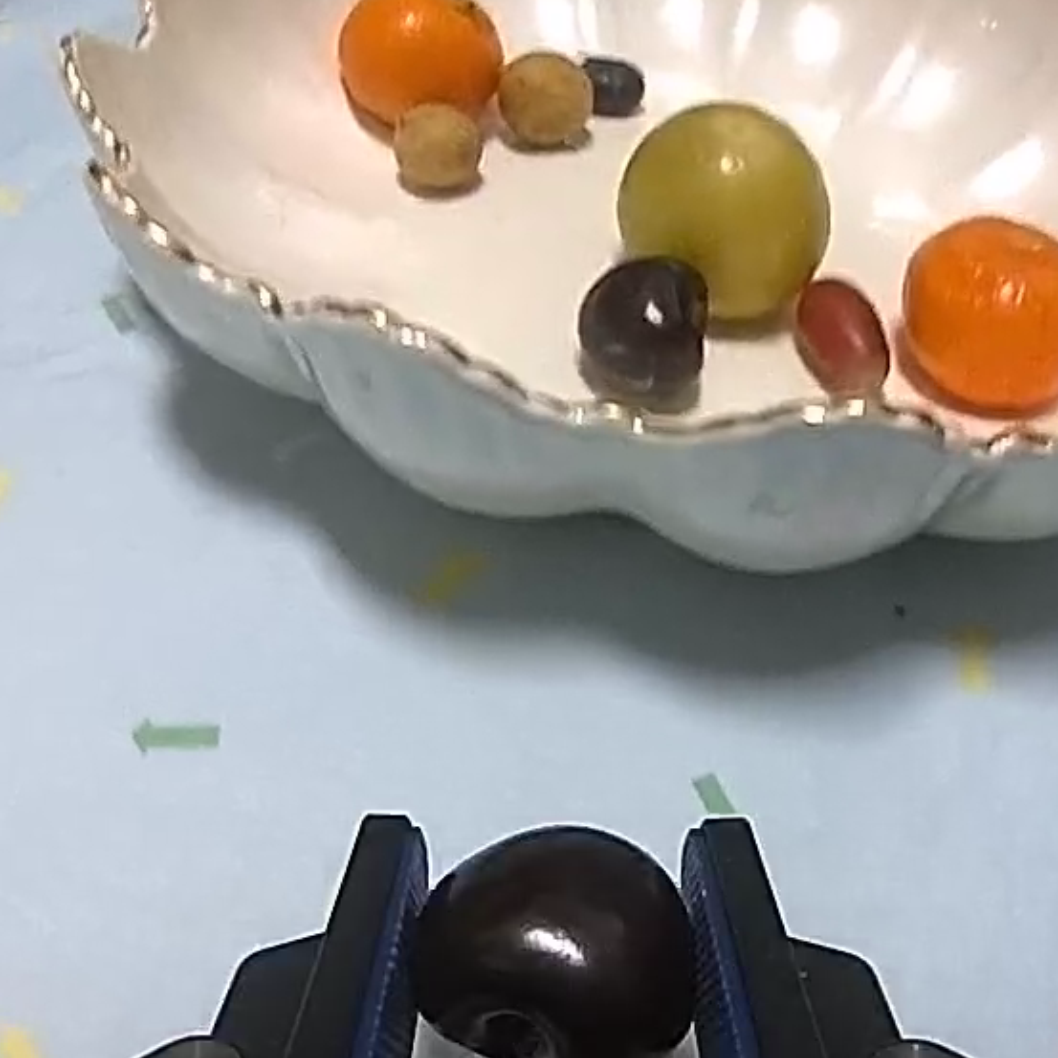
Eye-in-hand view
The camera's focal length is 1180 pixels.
| depth of the dark plum at (550, 957) | 103 millimeters |
| depth of the yellow-green round fruit | 236 millimeters |
| depth of the white scalloped bowl | 315 millimeters |
| the yellow-green round fruit breadth | 46 millimeters |
| the dark plum at (550, 957) ↔ the white scalloped bowl at (944, 85) distance | 300 millimeters |
